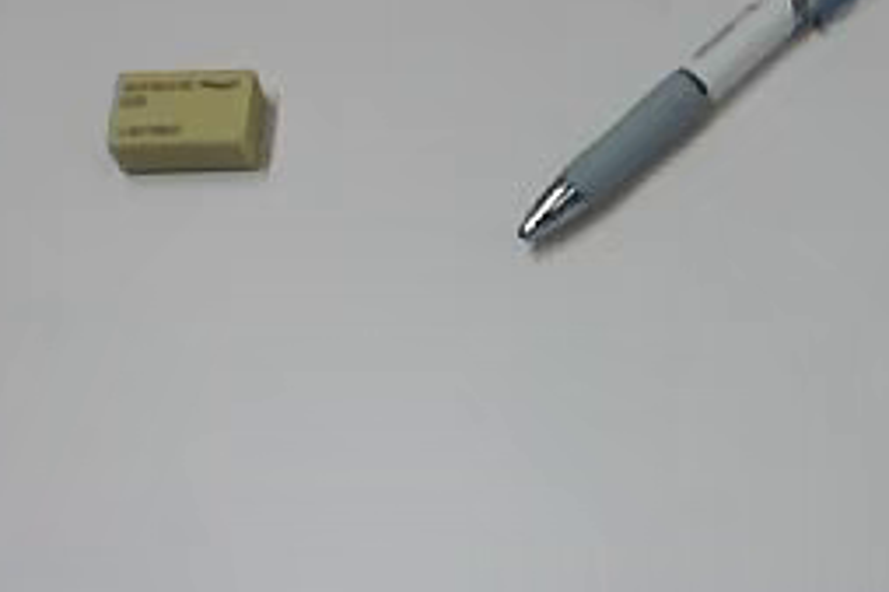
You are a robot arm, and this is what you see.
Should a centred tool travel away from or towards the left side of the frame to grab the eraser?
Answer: Towards
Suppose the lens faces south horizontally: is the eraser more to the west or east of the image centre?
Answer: East
